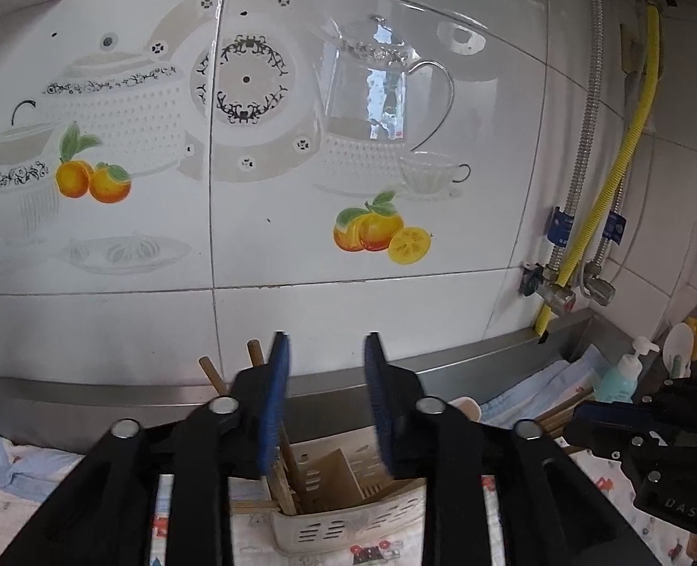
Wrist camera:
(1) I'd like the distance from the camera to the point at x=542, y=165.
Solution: 32.2 centimetres
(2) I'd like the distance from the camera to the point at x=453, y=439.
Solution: 7.3 centimetres
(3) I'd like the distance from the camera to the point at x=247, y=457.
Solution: 7.0 centimetres
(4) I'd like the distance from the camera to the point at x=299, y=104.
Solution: 21.0 centimetres
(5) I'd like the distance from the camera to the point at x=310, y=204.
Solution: 25.1 centimetres
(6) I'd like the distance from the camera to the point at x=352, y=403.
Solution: 34.4 centimetres
